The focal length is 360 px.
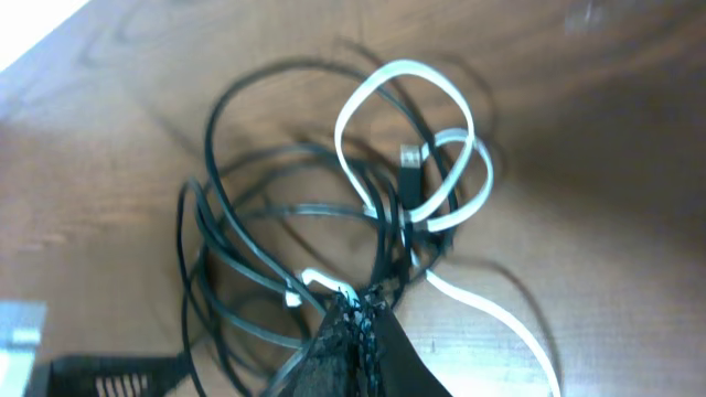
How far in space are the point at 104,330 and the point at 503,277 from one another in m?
0.396

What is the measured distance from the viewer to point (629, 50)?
18.6 centimetres

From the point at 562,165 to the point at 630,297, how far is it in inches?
2.84

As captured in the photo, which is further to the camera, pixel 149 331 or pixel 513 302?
pixel 149 331

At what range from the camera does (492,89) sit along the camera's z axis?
21.7 centimetres

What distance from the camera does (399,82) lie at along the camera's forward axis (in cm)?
24.8

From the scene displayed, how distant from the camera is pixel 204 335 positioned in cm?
30.3

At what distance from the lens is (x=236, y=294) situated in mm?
292

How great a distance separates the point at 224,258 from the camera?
0.291 metres

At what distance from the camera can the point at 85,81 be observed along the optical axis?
47.2cm

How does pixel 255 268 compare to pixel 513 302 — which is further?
pixel 255 268

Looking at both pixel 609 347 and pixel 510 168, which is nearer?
pixel 609 347

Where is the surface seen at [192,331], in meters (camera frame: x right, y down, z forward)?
(-0.137, 0.117, 0.310)

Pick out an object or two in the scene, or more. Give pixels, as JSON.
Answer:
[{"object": "white cable", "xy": [403, 68]}]

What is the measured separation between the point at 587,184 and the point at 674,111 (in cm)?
5.1

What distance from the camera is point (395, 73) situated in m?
0.251

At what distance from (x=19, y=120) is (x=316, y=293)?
1.996 feet

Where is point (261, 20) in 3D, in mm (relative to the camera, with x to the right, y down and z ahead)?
(-80, -161, 325)
